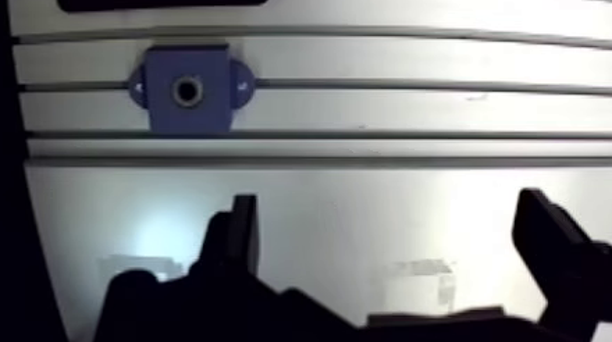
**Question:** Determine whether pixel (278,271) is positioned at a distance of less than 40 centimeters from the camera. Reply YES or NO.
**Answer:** NO.

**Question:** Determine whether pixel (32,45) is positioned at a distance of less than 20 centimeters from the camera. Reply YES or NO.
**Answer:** NO.

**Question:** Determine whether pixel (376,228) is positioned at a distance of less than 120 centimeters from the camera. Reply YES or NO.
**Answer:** YES.

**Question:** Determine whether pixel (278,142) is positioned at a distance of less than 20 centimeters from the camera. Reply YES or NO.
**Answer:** NO.

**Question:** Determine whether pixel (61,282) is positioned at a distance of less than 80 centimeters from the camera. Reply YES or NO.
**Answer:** YES.

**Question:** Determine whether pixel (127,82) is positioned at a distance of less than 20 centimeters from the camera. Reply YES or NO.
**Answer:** NO.

